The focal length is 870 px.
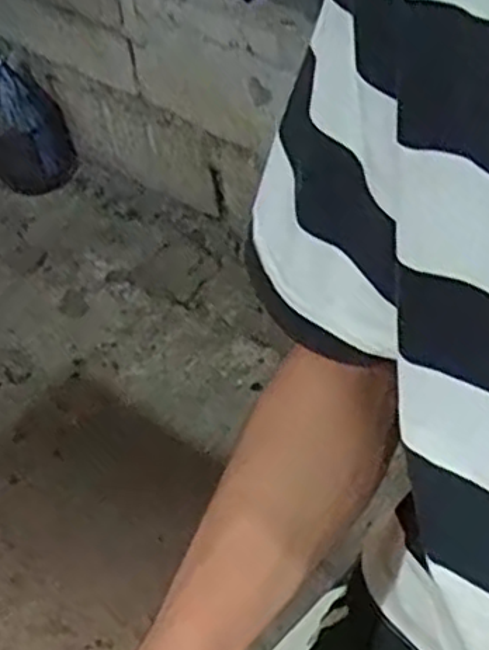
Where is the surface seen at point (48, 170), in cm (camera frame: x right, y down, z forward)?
(-42.5, -33.3, 196.6)

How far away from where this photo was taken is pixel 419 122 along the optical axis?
29.2 centimetres

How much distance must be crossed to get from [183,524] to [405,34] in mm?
1165

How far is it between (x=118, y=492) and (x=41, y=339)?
37.7 cm

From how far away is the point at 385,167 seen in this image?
322mm

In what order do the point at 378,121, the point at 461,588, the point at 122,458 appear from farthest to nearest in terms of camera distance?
1. the point at 122,458
2. the point at 461,588
3. the point at 378,121

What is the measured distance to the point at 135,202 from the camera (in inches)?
74.15

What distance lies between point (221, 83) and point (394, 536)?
1.25 metres

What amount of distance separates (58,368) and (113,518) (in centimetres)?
33.9

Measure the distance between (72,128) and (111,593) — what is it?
1076mm

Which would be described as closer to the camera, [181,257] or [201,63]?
[201,63]

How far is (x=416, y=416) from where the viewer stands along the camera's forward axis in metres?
0.38

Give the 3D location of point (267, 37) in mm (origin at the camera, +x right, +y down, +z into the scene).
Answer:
(39, -454, 1423)

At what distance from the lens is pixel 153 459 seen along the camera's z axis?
143.3 centimetres

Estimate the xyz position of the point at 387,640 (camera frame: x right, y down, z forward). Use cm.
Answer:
(7.8, 17.3, 45.7)

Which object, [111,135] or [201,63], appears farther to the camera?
[111,135]

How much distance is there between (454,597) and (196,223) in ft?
4.87

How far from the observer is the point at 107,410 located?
1486 mm

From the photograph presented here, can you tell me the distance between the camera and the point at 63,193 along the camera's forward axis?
192.8 centimetres

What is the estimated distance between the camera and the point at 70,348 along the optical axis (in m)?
1.61

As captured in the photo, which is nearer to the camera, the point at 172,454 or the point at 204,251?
the point at 172,454

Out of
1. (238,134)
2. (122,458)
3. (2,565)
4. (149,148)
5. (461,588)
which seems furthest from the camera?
(149,148)

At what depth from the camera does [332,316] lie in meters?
0.40
